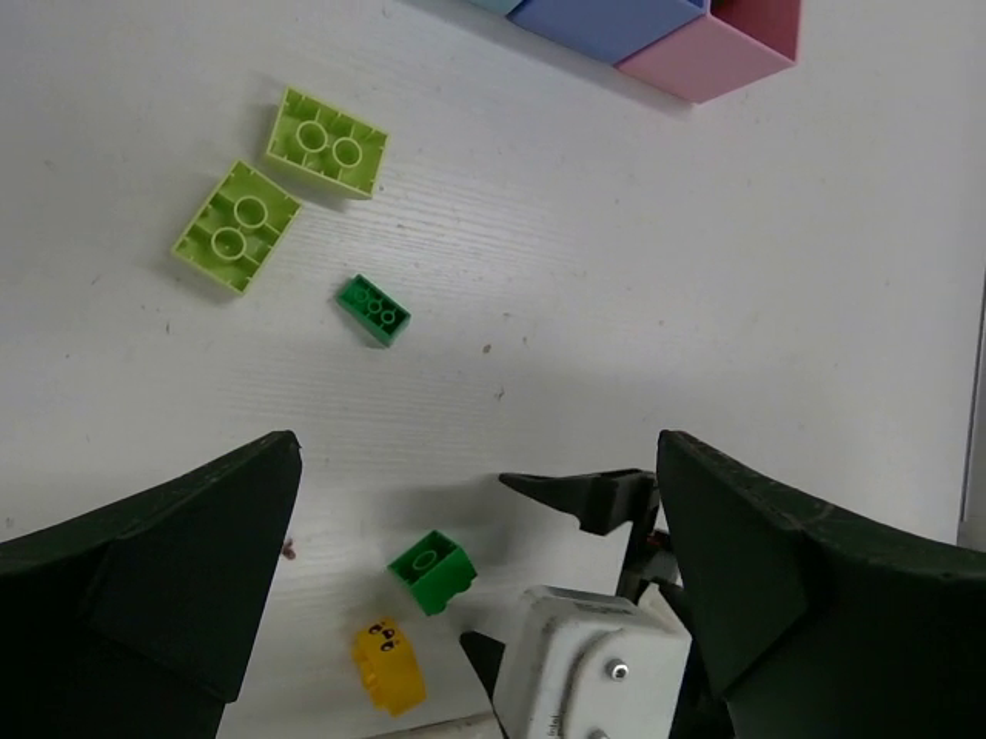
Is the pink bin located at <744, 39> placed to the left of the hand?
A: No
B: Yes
A
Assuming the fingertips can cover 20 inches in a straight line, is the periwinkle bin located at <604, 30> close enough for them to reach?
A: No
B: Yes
B
